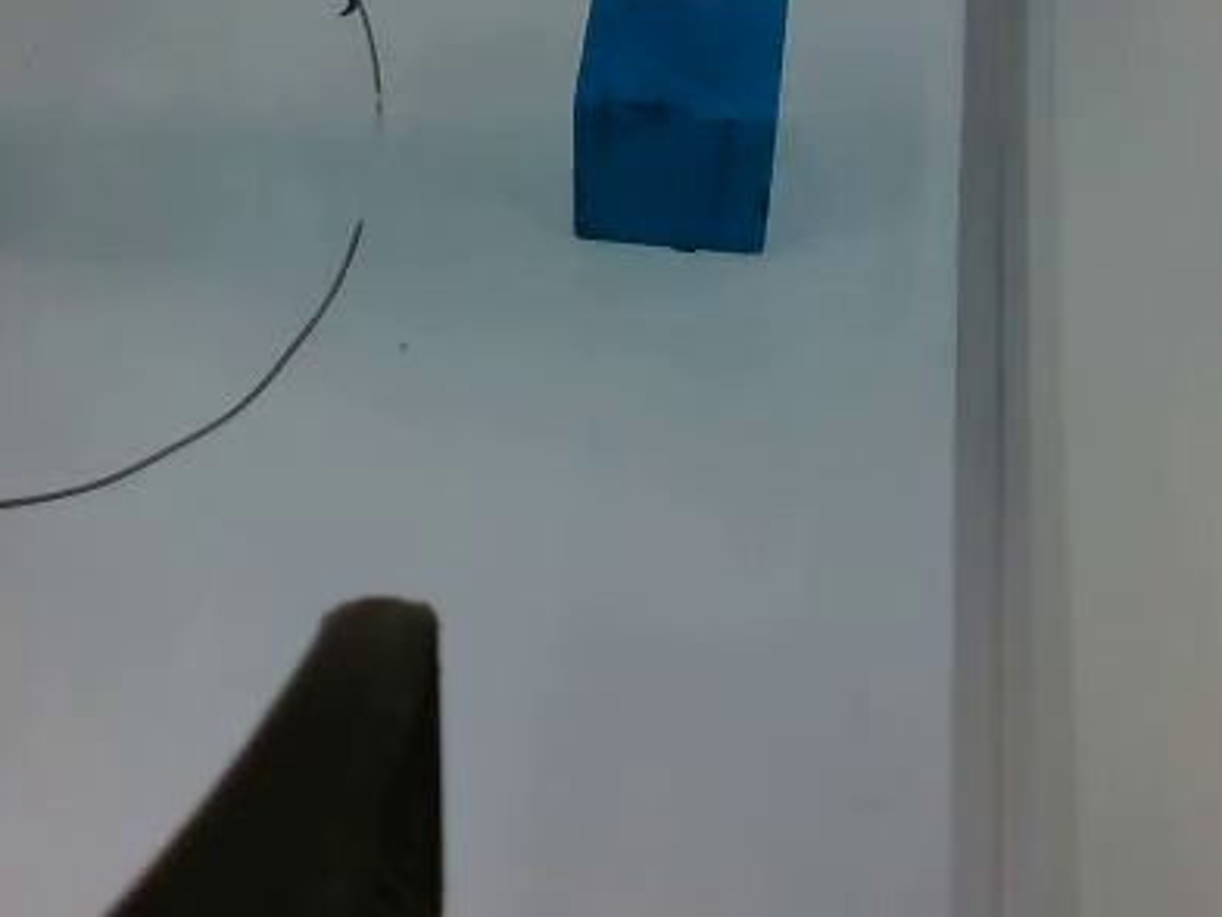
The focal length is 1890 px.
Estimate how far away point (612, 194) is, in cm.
46.9
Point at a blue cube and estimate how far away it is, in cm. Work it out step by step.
Position in the image: (678, 110)
Endpoints: (576, 101), (778, 119)
Size in the image = sqrt((778 - 576)**2 + (119 - 101)**2) = 203 px
Real size ~ 4.7 cm
Distance from the camera = focal length * real size / size in the image = 1890 * 4.7 / 203 = 43.8 cm
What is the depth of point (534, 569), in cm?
42.1
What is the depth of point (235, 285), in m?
0.482
